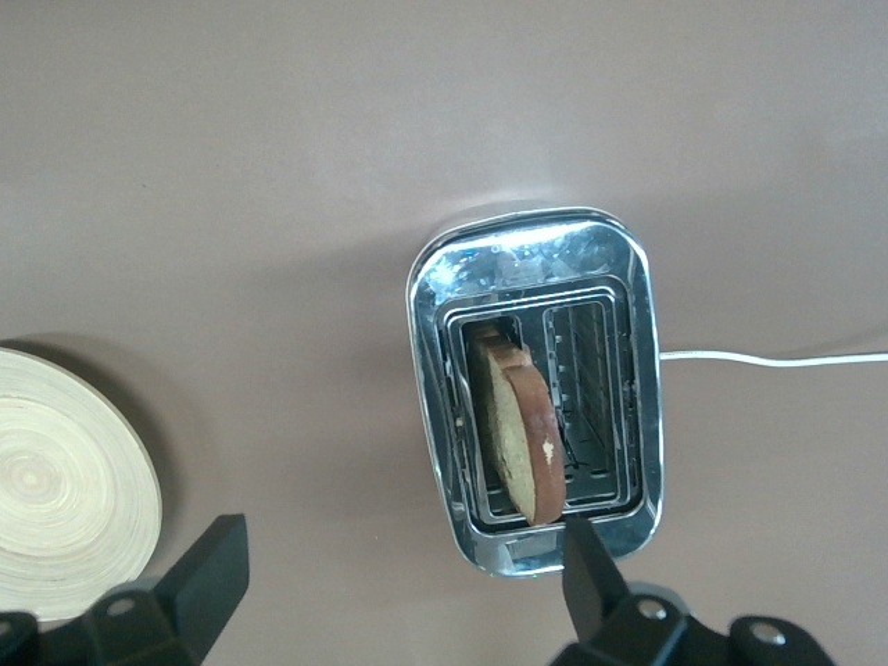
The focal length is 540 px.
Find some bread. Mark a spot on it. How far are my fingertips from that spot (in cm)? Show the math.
Where the fingertips would meet: pixel (412, 530), depth ≈ 16.4 cm
Bread: pixel (519, 433), depth ≈ 31.1 cm
Ahead = object depth − fingertip depth = 31.1 − 16.4 = 14.7 cm
Right of the fingertips ≈ 5.2 cm
Down from the fingertips ≈ -0.3 cm
Distance = √(ahead² + right² + down²) = √(14.7² + 5.2² + (-0.3)²) = 15.6 cm
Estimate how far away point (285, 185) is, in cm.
48.8
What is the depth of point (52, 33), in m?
0.458
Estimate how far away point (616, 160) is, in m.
0.479
